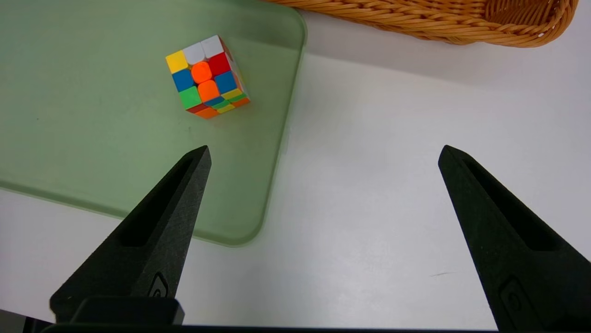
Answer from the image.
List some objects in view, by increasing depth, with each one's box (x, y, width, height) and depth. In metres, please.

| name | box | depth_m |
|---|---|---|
| rubik's cube | [166, 35, 84, 84] | 0.279 |
| green tray | [0, 0, 306, 246] | 0.344 |

